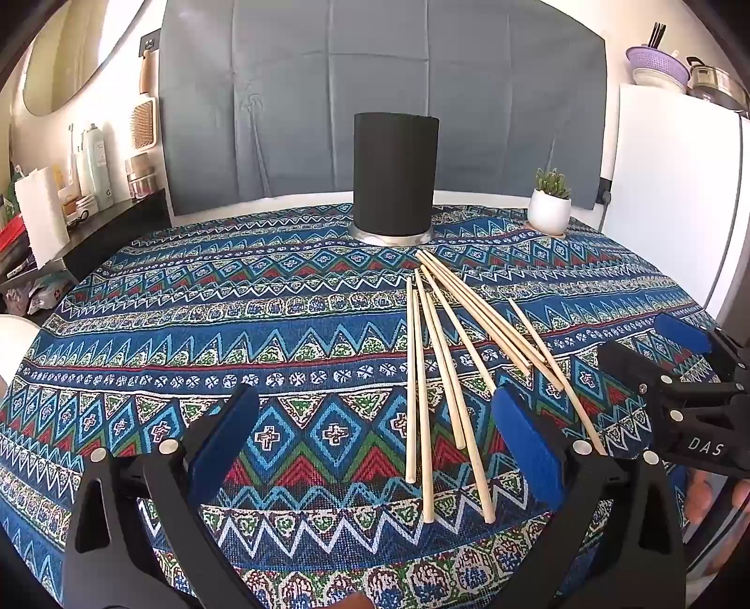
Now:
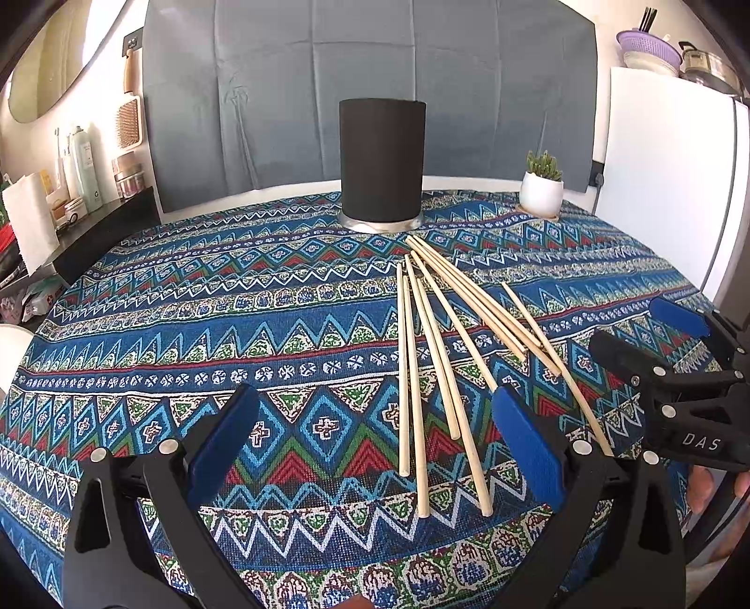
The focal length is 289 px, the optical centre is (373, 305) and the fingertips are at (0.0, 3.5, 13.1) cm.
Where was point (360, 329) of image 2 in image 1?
[370, 340]
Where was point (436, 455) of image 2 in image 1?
[441, 463]
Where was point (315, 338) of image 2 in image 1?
[326, 347]
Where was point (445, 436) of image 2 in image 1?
[451, 446]
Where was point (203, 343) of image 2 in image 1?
[214, 347]
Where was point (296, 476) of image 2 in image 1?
[304, 479]
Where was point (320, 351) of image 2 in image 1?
[331, 360]
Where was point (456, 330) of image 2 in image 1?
[464, 344]
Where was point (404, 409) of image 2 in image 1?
[412, 417]
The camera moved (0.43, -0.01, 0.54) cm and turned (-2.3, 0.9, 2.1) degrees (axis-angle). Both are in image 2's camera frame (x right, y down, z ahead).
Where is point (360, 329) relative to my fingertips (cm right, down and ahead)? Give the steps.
Same point in image 1: (370, 340)
Lens distortion: small
Corrected for the turn = (370, 340) rotated by (2.3, -0.9, -2.1) degrees = (367, 328)
Shift in x = 367 − 360 = 7 px, too small to triangulate
Depth ≈ 19.7 cm
Right of the camera = (x − centre x) × depth ÷ focal length = (360 − 373) × 19.7 ÷ 289 = -0.9 cm
Down from the camera = (y − centre y) × depth ÷ focal length = (329 − 305) × 19.7 ÷ 289 = 1.6 cm
From the fingertips = (right, down, depth) − fingertips = (-0.9, 1.6, 19.7) − (0.0, 3.5, 13.1) = (-0.9, -1.9, 6.6) cm
Between the fingers? no
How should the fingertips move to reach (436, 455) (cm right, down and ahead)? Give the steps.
Same point in image 1: (441, 463)
Lens distortion: too large to triangulate
Depth ≈ 12.4 cm
Right of the camera ≈ 3.0 cm
Down from the camera ≈ 7.2 cm
From the fingertips = (right, down, depth) − fingertips = (3.0, 7.2, 12.4) − (0.0, 3.5, 13.1) = (3.0, 3.7, -0.7) cm
Between the fingers? no
